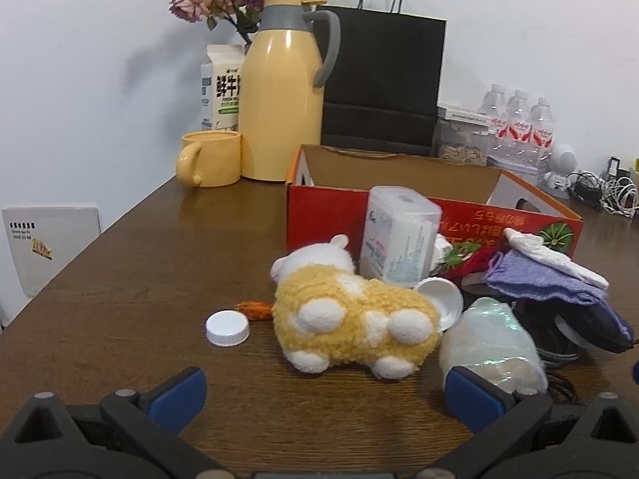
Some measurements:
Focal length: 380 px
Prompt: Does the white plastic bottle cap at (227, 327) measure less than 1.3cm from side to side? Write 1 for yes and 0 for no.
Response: 0

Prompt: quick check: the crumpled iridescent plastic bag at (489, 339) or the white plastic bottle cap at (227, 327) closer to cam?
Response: Of the white plastic bottle cap at (227, 327) and the crumpled iridescent plastic bag at (489, 339), the one nearer the lens is the crumpled iridescent plastic bag.

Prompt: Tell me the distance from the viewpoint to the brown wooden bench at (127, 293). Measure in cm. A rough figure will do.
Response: From the lens, the brown wooden bench at (127, 293) is about 29cm away.

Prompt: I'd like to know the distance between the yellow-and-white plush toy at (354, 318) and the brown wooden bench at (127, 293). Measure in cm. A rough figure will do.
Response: The distance of the yellow-and-white plush toy at (354, 318) from the brown wooden bench at (127, 293) is about 20cm.

